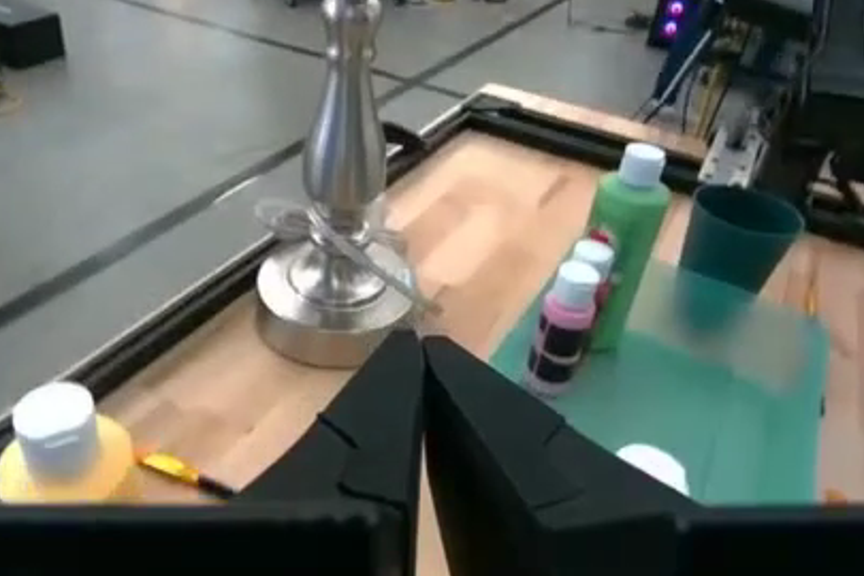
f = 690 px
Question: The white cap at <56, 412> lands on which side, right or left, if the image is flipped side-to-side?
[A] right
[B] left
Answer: A

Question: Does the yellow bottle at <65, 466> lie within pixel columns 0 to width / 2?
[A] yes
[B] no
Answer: A

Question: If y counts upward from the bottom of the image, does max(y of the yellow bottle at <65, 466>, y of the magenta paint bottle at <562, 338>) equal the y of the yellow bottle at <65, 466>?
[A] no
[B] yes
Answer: A

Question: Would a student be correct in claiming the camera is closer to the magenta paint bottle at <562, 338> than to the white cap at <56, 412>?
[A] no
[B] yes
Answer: A

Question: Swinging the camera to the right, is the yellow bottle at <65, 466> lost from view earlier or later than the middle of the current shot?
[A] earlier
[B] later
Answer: A

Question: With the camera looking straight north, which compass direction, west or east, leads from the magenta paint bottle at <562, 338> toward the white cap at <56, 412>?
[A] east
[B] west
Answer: B

